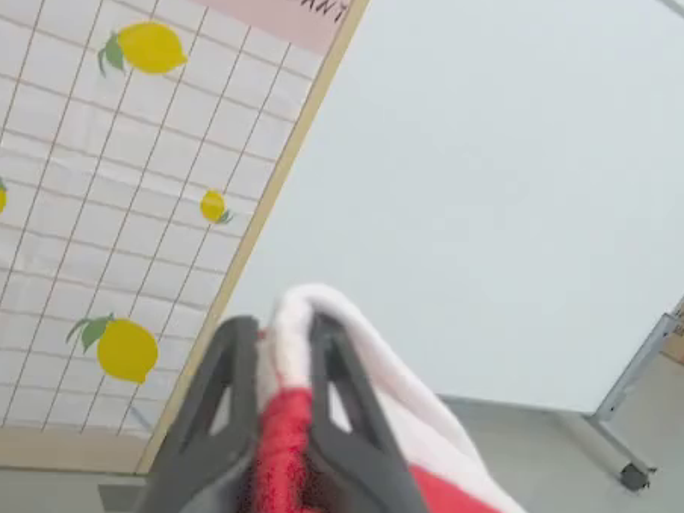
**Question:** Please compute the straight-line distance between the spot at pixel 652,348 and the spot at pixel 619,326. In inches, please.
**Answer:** Around 5.9 inches.

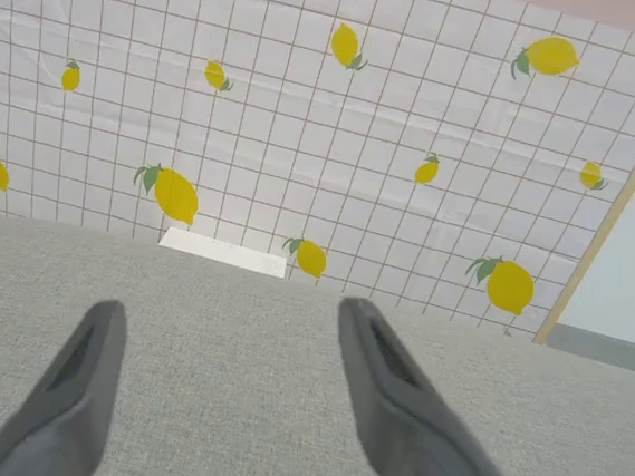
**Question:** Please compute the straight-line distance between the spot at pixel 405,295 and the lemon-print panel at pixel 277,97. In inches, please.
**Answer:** Around 16.2 inches.

